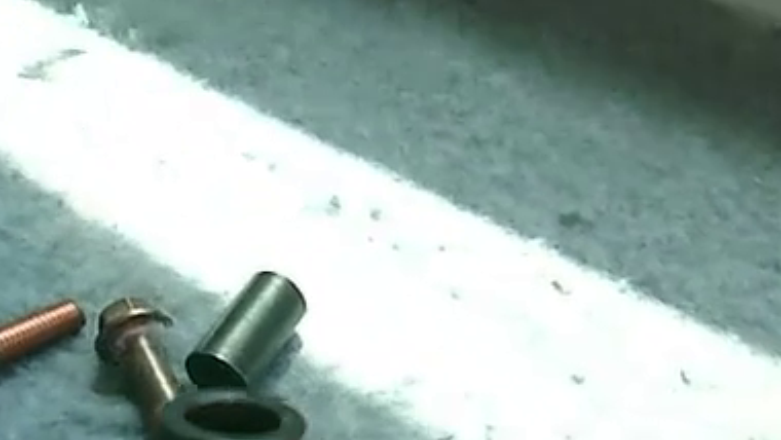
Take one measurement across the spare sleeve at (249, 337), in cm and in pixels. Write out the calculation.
Real size ≈ 1.6 cm
Opposite edges: (224, 317), (274, 357)
Apparent size = √((274 - 224)² + (357 - 317)²) = 64 px
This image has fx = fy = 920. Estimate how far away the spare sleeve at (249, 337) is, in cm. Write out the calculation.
Depth = focal length · real size / apparent size = 920 · 1.6 / 64 = 23.0 cm
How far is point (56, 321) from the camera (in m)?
0.24
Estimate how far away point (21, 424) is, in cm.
22.6
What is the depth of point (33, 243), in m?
0.27
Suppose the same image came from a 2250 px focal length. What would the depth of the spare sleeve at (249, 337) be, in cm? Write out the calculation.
Depth = focal length · real size / apparent size = 2250 · 1.6 / 64 = 56.2 cm
